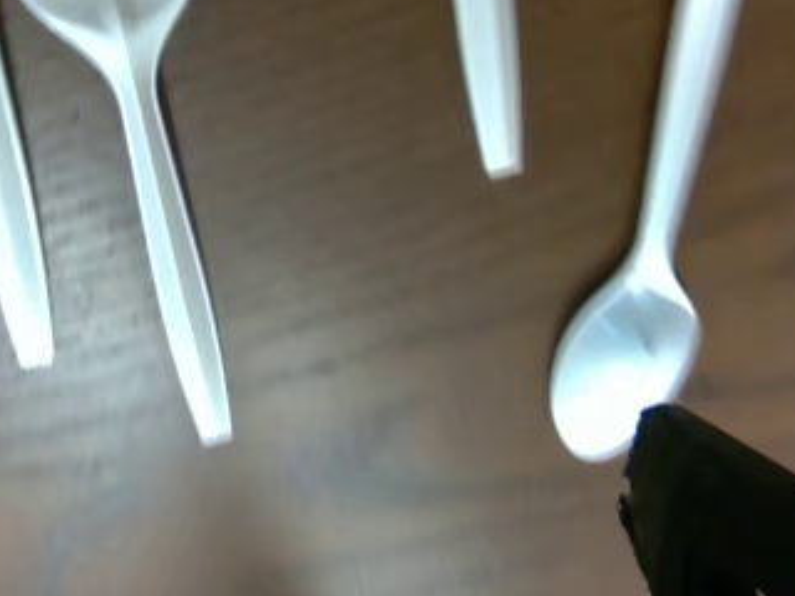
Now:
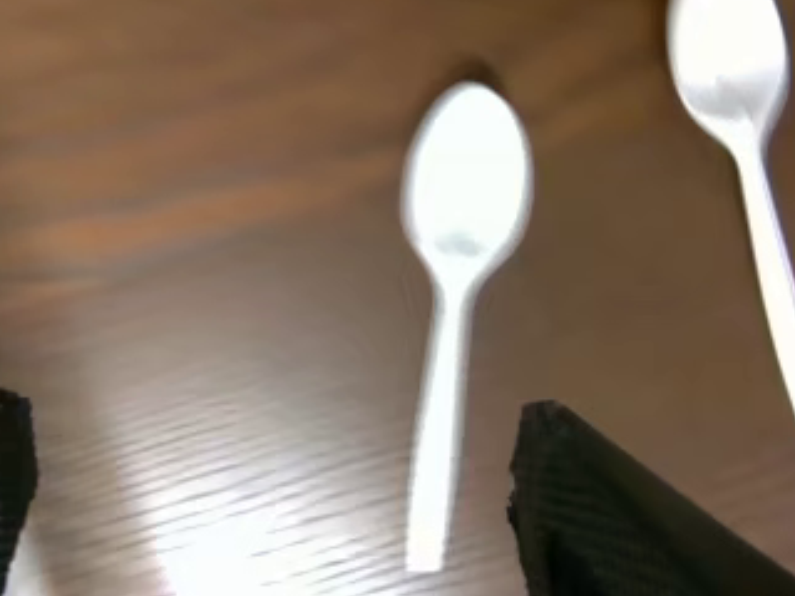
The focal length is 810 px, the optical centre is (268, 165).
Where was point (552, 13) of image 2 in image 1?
out of view
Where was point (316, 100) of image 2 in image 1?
out of view
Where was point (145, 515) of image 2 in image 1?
out of view
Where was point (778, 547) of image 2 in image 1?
[432, 323]
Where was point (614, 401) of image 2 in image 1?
[207, 133]
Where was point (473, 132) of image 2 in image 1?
out of view
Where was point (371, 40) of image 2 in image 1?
out of view
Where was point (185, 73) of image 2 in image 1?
out of view
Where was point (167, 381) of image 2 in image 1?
out of view
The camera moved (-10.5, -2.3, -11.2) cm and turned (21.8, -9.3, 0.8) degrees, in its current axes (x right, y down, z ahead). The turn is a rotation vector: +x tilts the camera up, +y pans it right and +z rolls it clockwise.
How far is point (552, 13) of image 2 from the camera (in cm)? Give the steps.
In image 1: out of view, so can't triangulate
Estimated depth: about 27.5 cm
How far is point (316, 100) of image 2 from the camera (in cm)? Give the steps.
In image 1: out of view, so can't triangulate
Estimated depth: about 27.8 cm
